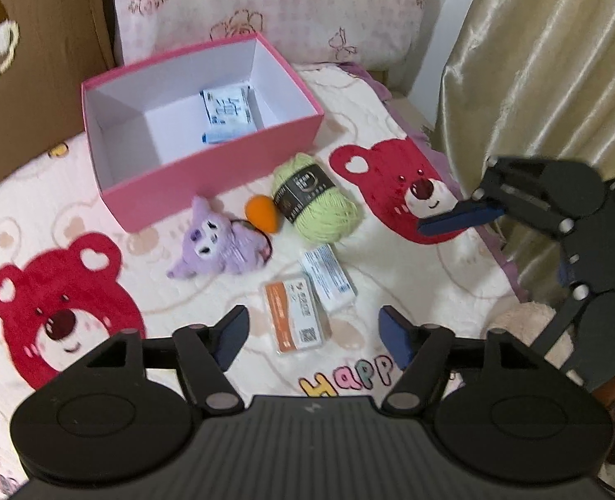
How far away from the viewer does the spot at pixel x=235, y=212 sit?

Estimated at 16.3 inches.

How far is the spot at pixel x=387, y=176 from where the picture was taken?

Its depth is about 19.2 inches.

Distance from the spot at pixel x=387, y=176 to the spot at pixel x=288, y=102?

I get 7.7 inches.

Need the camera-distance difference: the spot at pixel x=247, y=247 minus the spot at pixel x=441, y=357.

Looks like 11.5 inches.

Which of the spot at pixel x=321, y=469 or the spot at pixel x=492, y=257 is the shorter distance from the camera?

The spot at pixel x=321, y=469 is in front.

